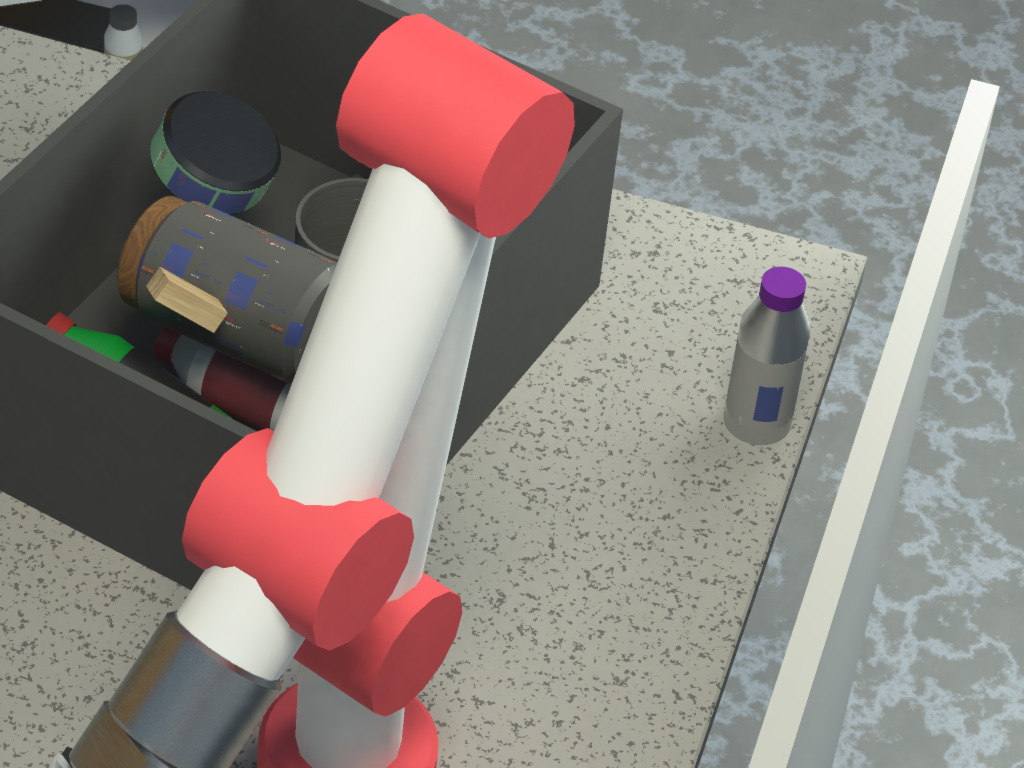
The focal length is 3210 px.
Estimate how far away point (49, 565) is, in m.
2.10
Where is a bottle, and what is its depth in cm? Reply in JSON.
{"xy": [768, 360], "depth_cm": 216.0}
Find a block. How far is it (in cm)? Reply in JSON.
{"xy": [186, 299], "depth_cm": 206.2}
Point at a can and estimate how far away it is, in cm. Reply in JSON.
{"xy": [215, 151], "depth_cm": 216.3}
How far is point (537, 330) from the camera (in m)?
2.23
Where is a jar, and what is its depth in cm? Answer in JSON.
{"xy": [233, 272], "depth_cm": 209.4}
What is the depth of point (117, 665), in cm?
204.4
